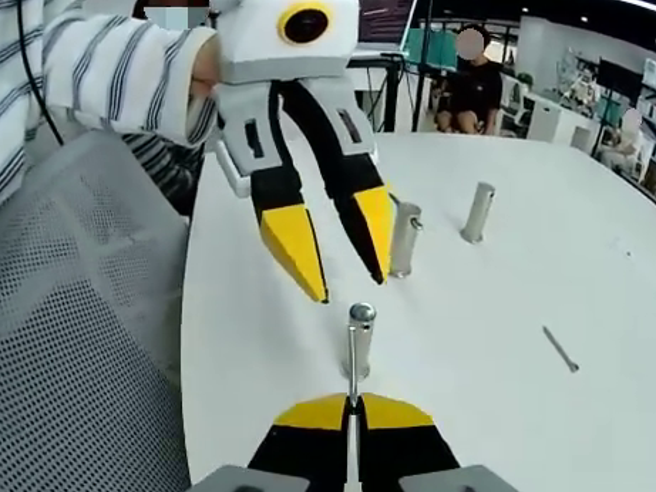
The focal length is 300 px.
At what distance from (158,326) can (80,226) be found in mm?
111

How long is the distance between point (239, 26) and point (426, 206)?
0.982 feet

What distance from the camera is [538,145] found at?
26.88 inches

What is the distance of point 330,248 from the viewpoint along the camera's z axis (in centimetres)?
28.9

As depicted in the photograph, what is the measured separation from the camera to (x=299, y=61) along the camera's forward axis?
142 mm

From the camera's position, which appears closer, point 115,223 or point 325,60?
point 325,60

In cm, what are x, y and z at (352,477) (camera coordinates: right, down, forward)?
(1.2, 12.7, 13.0)

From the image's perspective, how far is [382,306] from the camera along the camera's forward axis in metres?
0.23

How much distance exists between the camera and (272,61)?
136mm

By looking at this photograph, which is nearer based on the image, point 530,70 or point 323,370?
point 323,370

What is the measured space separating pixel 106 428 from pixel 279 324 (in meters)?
0.15

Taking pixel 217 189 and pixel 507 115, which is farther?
pixel 507 115

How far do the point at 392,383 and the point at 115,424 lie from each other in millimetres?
190

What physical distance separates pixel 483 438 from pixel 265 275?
21.4cm

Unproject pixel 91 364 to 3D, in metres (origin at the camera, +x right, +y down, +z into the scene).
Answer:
(-0.160, 0.076, 0.143)

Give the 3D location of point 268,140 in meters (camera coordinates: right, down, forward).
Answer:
(-0.030, -0.054, 0.144)

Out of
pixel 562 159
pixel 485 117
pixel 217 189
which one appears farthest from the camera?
pixel 485 117

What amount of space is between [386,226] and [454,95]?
2283 millimetres

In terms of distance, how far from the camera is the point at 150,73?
0.581 ft

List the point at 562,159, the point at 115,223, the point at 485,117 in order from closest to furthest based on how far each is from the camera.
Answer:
1. the point at 115,223
2. the point at 562,159
3. the point at 485,117

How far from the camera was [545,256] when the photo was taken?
0.931 feet

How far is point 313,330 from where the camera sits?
0.21 m

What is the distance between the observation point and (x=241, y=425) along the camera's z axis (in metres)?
0.15
